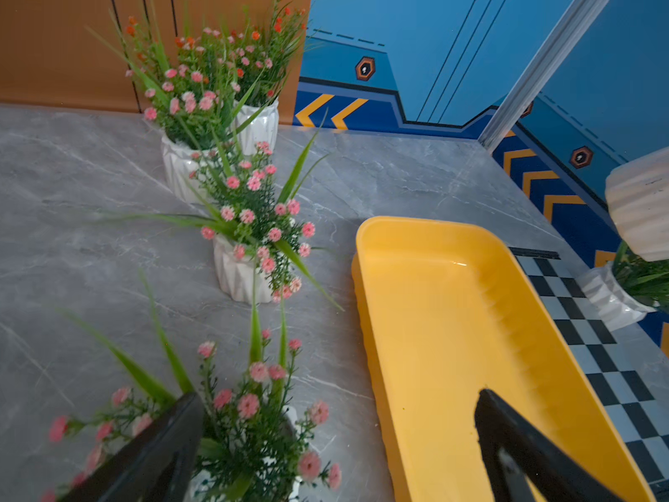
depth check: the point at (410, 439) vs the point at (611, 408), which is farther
The point at (611, 408).
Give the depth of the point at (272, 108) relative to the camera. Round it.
About 0.45 m.
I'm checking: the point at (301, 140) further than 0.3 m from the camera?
Yes.
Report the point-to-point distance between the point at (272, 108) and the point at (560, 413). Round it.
About 0.55 m.
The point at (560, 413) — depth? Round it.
About 0.33 m.
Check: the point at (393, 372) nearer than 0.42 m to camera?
Yes.
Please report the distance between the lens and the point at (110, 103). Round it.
About 0.48 m.
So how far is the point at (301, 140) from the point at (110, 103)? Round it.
About 0.32 m.
